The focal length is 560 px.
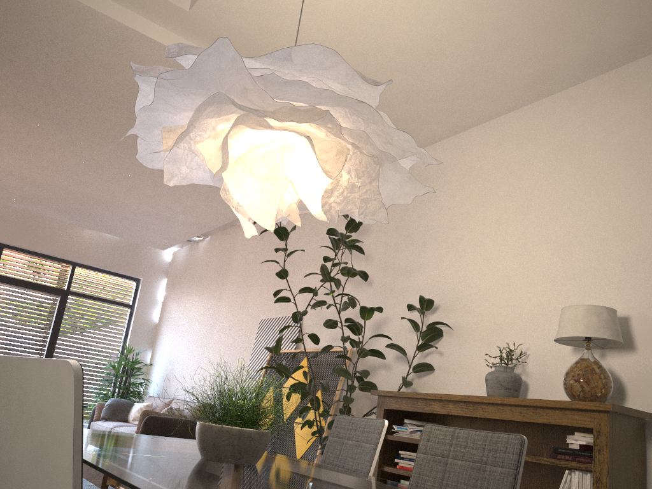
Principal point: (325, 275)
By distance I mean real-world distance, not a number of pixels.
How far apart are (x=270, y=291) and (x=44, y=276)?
4.47m

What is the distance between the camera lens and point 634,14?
349 cm

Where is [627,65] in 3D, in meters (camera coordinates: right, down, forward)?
(2.10, -1.46, 3.93)

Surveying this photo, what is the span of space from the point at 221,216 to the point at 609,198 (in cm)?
526

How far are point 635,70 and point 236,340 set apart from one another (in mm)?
5451

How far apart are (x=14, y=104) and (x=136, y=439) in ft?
15.2

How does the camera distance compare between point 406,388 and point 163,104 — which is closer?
point 163,104

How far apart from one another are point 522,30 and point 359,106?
2678 millimetres

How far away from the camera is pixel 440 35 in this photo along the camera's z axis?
12.8ft

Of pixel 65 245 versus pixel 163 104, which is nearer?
pixel 163 104

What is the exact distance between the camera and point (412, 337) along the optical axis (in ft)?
16.1

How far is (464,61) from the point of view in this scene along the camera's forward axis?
13.6ft

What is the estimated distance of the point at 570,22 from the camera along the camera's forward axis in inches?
143

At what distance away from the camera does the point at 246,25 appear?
4073 mm

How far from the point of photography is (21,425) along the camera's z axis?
1020 millimetres

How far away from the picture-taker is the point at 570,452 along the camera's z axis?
3160mm

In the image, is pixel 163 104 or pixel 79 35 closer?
pixel 163 104

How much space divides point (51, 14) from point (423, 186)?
3416 millimetres

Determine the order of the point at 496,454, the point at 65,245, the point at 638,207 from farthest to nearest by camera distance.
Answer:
the point at 65,245
the point at 638,207
the point at 496,454

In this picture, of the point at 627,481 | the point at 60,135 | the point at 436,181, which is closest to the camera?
the point at 627,481

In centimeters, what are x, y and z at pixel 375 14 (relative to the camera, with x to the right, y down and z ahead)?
(34, -175, 379)

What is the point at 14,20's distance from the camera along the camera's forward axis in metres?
4.16

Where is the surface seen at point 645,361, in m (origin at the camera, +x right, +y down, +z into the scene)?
(1.89, 0.51, 3.33)
